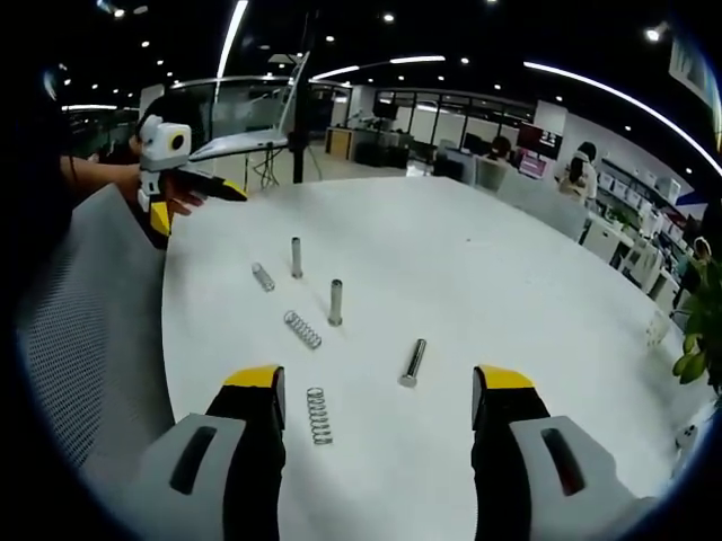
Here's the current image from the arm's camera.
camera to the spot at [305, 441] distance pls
Looks like 15.2 cm.

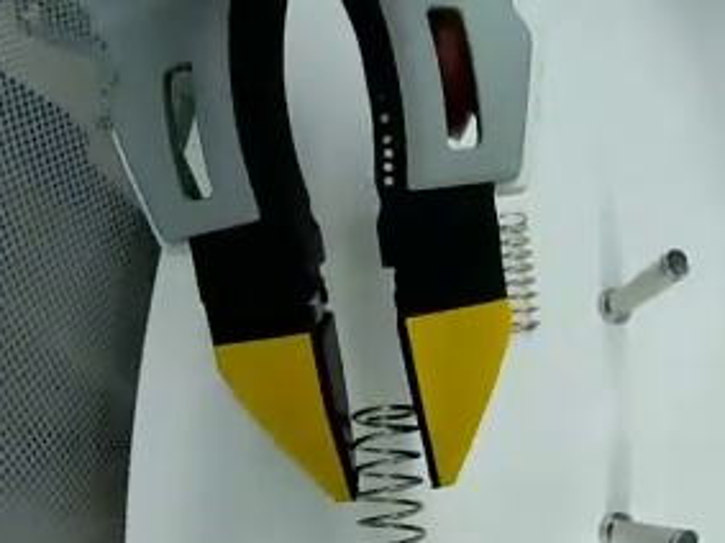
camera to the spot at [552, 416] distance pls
Looks like 21.0 cm.

